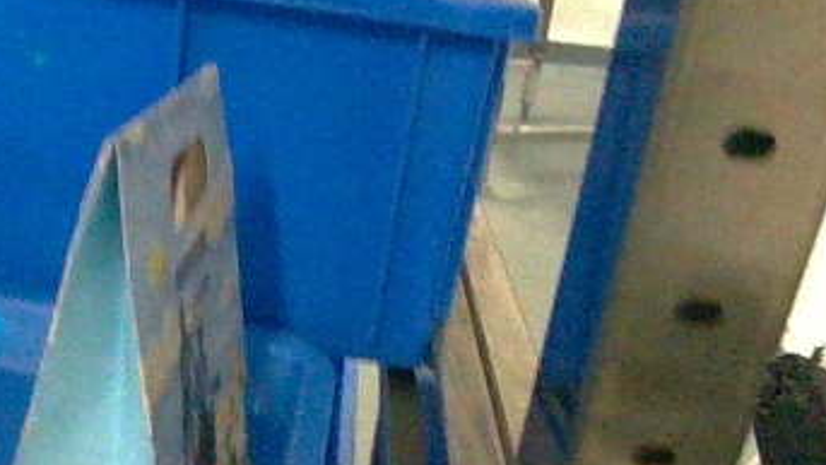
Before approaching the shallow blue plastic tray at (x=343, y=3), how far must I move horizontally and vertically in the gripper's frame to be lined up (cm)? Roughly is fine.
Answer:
right by 1 centimeter, down by 7 centimeters
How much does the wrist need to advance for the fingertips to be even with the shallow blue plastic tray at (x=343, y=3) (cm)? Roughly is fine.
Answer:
28 centimeters
